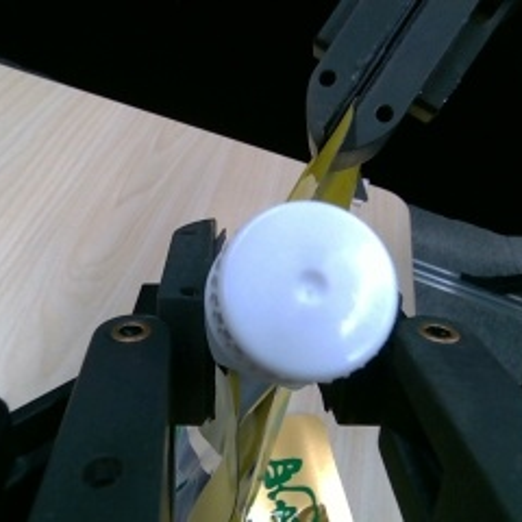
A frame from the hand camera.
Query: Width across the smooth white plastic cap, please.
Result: The smooth white plastic cap: about 1 inch.
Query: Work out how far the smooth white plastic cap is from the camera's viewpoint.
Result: It's roughly 3 inches from the lens.
